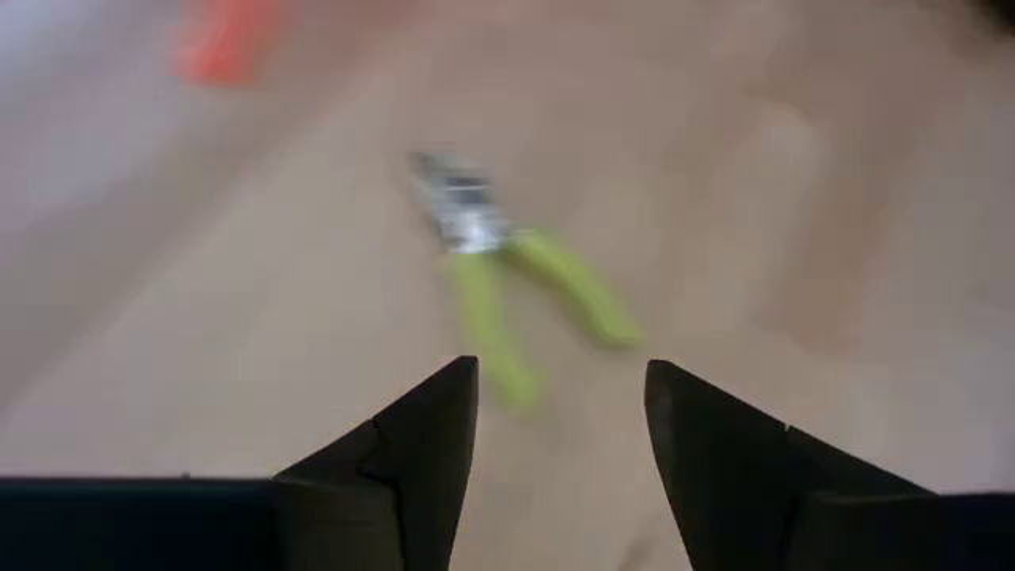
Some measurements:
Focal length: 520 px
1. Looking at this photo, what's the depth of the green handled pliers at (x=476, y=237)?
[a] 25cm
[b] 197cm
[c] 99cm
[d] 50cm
[a] 25cm
